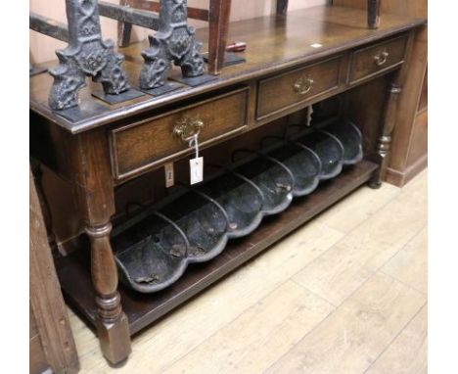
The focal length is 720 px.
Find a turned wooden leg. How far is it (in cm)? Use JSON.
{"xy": [99, 237], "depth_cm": 204.1}
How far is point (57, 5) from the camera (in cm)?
228.5
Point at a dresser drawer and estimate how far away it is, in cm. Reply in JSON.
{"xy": [174, 132], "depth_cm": 205.7}
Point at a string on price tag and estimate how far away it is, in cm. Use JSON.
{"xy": [196, 163], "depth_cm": 216.4}
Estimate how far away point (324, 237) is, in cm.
290.2
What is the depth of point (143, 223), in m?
2.50
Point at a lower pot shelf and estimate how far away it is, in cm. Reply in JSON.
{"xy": [209, 269], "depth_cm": 247.8}
